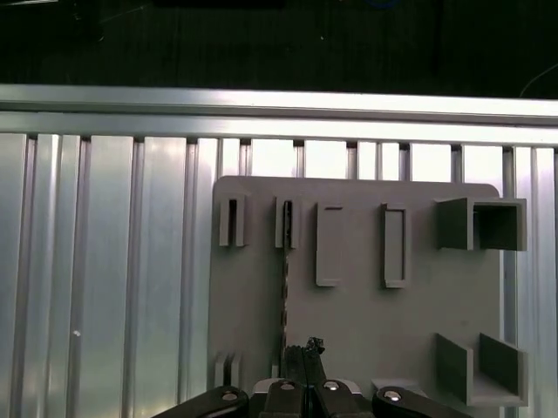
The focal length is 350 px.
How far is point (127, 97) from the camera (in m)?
0.255
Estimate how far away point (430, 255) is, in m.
0.248
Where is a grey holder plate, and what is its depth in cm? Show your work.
Position in the image: (366, 322)
Edge pixels: (210, 292), (499, 301)
Size in the image = sqrt((499 - 210)**2 + (301 - 292)**2) = 289 px
Real size ~ 20.8 cm
Distance from the camera = focal length * real size / size in the image = 350 * 20.8 / 289 = 25.2 cm
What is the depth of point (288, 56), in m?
1.079
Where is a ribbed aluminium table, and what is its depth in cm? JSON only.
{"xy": [113, 261], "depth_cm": 24.9}
